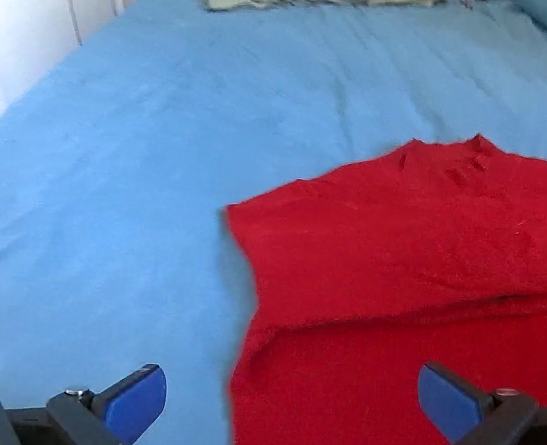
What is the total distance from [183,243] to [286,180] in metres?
0.124

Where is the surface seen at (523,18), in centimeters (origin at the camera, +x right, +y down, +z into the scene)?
(64.8, -56.9, 91.8)

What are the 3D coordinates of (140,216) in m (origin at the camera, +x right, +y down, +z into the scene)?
(-0.128, -0.007, 0.402)

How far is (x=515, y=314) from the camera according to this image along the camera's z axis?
0.276m

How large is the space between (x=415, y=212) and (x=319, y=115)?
218 millimetres

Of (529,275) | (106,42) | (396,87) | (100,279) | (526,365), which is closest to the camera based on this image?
(526,365)

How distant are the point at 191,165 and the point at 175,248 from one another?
0.428 feet

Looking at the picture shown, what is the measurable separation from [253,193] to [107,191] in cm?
16.1

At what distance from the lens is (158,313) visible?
1.022 ft

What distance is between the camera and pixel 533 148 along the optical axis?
45.7 centimetres

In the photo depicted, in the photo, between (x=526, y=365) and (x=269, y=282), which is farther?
(x=269, y=282)

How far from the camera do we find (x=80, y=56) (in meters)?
0.821

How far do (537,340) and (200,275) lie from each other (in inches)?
10.34

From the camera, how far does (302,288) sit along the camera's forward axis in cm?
31.0

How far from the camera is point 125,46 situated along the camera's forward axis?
0.842 m

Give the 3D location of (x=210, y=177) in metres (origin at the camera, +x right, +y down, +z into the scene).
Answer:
(-0.065, -0.046, 0.441)

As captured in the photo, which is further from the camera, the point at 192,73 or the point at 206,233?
the point at 192,73

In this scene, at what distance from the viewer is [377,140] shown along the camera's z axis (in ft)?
1.575

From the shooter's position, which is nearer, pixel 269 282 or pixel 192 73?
pixel 269 282

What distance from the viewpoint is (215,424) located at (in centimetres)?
24.1

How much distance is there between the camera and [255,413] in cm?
24.5

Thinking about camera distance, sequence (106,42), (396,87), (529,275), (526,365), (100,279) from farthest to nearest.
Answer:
(106,42), (396,87), (100,279), (529,275), (526,365)

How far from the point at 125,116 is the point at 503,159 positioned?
1.600 ft
